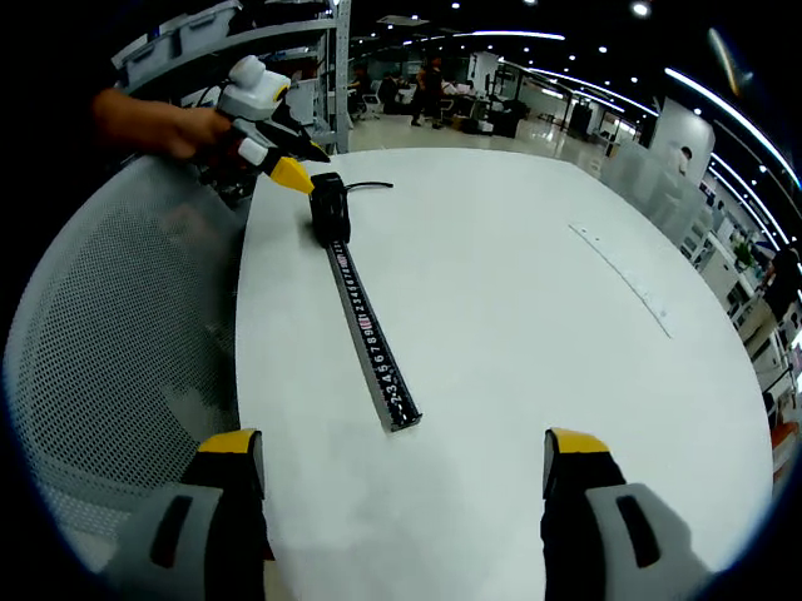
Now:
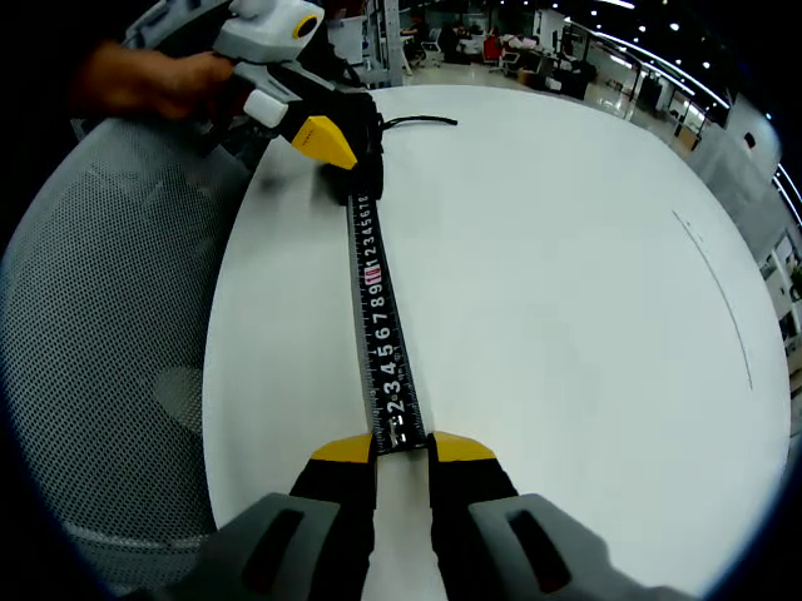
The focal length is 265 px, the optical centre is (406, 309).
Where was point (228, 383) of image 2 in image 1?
[258, 355]
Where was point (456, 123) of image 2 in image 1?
[397, 186]
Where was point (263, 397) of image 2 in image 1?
[286, 357]
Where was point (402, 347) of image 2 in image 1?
[371, 315]
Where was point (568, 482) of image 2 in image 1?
[488, 386]
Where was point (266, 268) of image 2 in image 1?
[276, 286]
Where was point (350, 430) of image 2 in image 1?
[346, 365]
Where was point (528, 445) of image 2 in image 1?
[453, 364]
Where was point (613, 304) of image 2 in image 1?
[502, 288]
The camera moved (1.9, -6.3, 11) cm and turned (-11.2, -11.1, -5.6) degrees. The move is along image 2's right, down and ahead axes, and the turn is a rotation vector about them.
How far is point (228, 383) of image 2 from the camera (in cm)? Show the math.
Match in image 1: (258, 355)
Lens distortion: too large to triangulate
Depth by eye ≈ 14.1 cm
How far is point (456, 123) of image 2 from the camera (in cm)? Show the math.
Match in image 1: (397, 186)
Lens distortion: too large to triangulate
Depth by eye ≈ 28.6 cm
